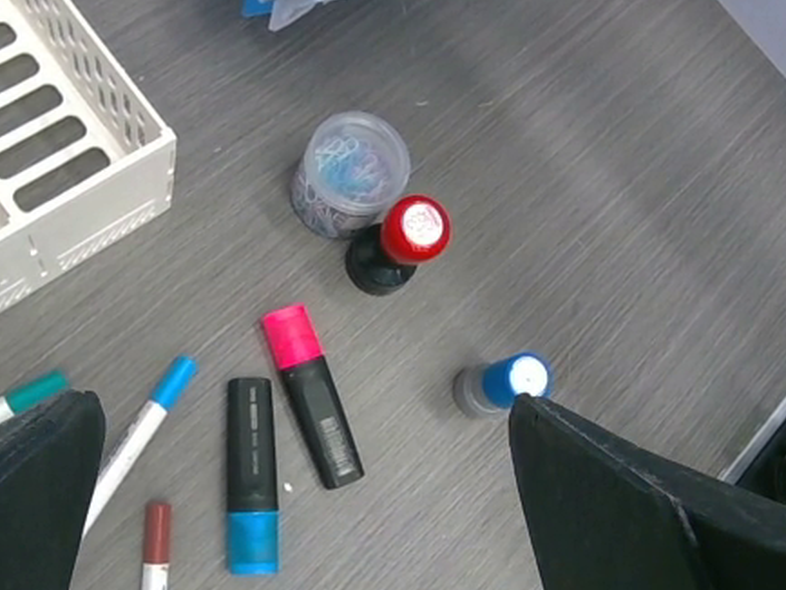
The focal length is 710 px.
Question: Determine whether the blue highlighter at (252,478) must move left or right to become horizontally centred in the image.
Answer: right

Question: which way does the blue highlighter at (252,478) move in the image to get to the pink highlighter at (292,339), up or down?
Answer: up

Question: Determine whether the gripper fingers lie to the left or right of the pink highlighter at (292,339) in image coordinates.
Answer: right

